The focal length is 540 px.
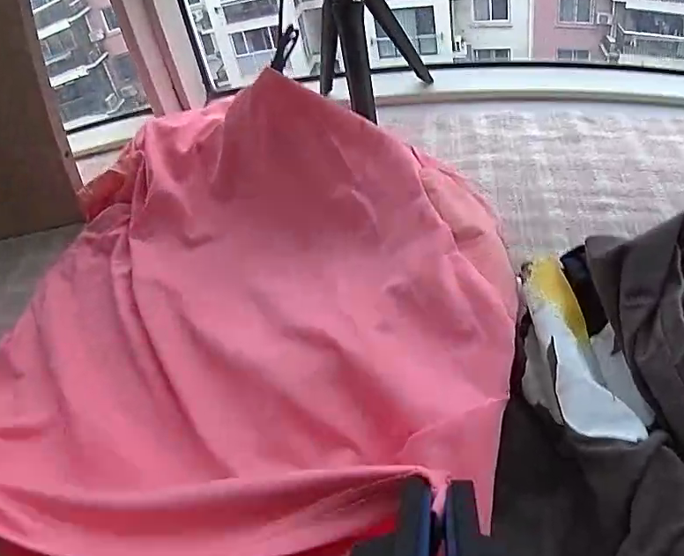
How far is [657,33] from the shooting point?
0.468 m

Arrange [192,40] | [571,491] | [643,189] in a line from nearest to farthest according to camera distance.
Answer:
[571,491] < [643,189] < [192,40]

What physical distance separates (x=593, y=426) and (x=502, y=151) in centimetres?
30.9

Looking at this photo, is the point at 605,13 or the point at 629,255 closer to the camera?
the point at 629,255

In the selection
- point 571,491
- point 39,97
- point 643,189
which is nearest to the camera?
point 571,491

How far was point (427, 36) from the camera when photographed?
0.536m

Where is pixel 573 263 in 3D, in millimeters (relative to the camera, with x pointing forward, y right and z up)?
(288, 130, 11)

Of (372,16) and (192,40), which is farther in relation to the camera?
(192,40)

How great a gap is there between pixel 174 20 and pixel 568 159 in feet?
1.406

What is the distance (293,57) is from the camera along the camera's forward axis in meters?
0.569

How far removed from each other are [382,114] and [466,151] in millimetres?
115

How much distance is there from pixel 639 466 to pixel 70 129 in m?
0.751

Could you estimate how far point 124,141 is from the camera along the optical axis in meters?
0.622

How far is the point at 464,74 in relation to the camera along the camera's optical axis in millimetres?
542

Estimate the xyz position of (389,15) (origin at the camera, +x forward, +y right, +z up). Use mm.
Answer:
(426, 31, 225)

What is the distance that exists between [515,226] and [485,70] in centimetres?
23.8

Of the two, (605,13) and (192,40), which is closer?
(605,13)

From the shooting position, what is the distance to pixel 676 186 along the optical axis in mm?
395

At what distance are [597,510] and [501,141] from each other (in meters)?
0.354

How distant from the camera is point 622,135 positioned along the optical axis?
455 mm

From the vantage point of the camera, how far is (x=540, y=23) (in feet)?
1.634

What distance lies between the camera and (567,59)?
0.518 m

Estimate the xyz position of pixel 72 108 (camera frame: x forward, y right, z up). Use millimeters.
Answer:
(641, -365, 233)
